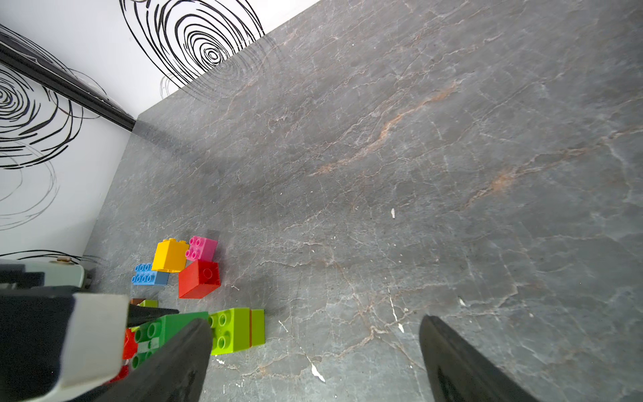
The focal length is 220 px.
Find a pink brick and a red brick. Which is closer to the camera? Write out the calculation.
Pink brick: at (202, 248), depth ≈ 30.8 cm
Red brick: at (197, 283), depth ≈ 27.0 cm
Compare the depths: 27.0 < 30.8
Closer to the camera: red brick
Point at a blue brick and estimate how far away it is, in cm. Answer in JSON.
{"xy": [150, 275], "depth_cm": 34.3}
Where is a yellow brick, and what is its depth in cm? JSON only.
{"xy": [170, 256], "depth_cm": 32.9}
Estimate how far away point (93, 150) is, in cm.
65.9
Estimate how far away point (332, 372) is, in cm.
19.4
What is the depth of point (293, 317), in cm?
22.9
